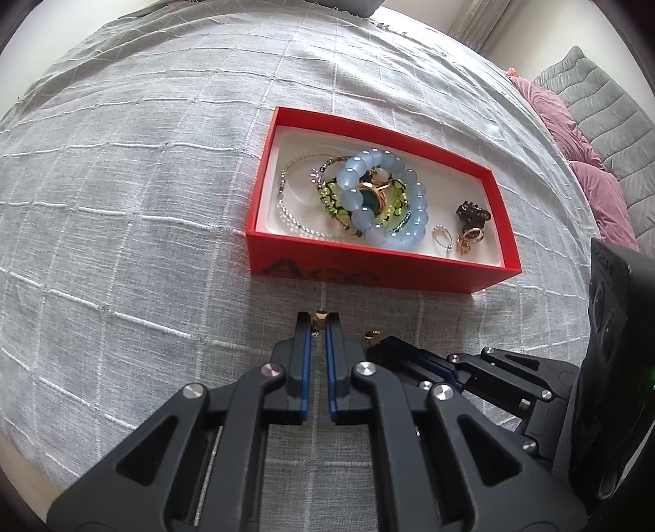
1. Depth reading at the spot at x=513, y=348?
about 18.0 centimeters
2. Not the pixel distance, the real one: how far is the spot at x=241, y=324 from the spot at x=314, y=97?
about 23.7 centimeters
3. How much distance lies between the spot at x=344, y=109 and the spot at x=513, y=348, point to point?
about 30.3 centimeters
